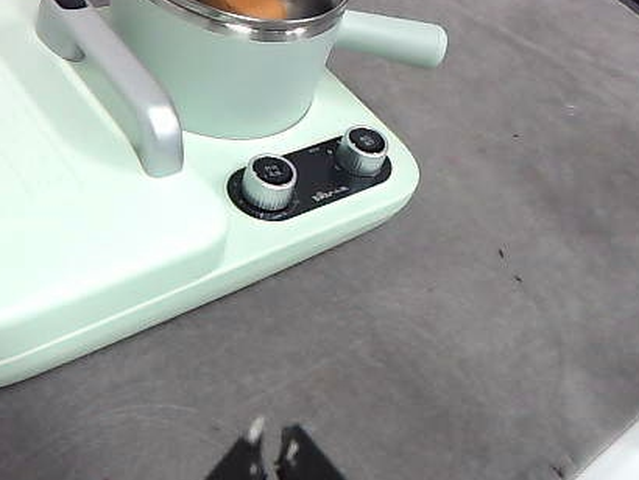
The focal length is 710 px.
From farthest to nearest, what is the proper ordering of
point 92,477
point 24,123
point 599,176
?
1. point 599,176
2. point 24,123
3. point 92,477

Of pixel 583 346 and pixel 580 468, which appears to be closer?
pixel 580 468

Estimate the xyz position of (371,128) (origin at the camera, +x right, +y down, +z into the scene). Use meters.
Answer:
(0.037, -0.079, 0.511)

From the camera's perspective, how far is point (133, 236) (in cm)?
36.6

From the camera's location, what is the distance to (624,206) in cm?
66.8

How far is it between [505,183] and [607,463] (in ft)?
0.857

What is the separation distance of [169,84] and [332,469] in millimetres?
391

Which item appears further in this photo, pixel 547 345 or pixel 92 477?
pixel 547 345

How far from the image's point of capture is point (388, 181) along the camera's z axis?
50.5cm

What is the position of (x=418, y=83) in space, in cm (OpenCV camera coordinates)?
(9.5, -15.1, 70.5)

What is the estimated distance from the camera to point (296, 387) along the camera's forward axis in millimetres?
438

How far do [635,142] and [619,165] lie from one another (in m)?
0.053

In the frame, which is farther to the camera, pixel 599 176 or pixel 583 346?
pixel 599 176

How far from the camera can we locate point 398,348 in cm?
48.1

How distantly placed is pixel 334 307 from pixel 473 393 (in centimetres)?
10.8

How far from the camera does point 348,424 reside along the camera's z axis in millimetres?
431

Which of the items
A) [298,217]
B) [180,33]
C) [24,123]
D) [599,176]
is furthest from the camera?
[599,176]

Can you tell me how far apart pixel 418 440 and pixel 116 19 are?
33.3 centimetres

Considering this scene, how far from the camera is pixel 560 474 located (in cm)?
45.2

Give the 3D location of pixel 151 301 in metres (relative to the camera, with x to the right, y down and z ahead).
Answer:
(-0.093, 0.034, 0.386)

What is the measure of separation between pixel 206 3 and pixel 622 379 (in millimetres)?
389

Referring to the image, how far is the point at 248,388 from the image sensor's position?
0.427 meters

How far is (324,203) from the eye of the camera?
47.0 centimetres
